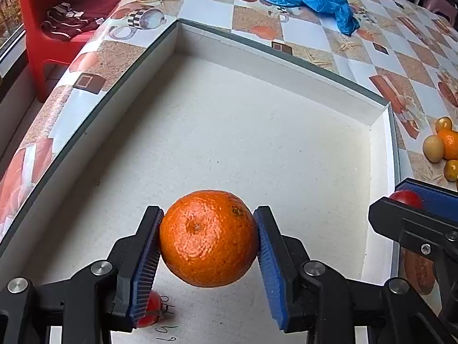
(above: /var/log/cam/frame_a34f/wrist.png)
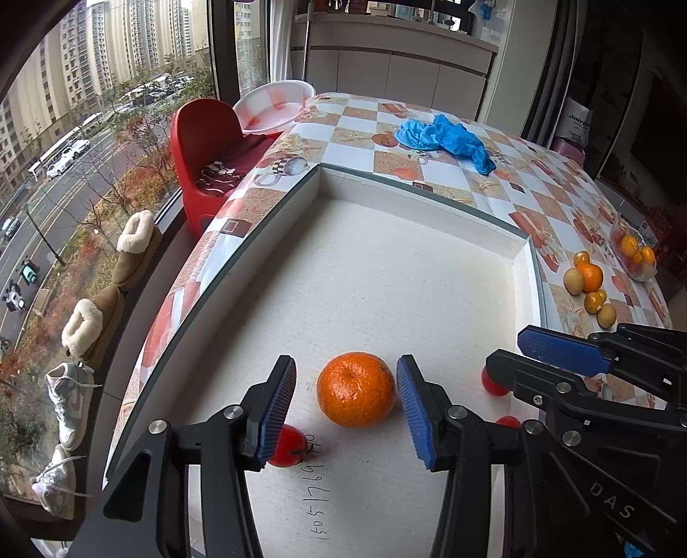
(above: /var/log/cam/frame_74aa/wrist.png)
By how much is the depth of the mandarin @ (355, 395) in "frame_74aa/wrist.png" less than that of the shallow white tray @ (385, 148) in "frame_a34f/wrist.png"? 3.6 inches
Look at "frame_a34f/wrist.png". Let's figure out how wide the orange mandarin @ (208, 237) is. 1.4 inches
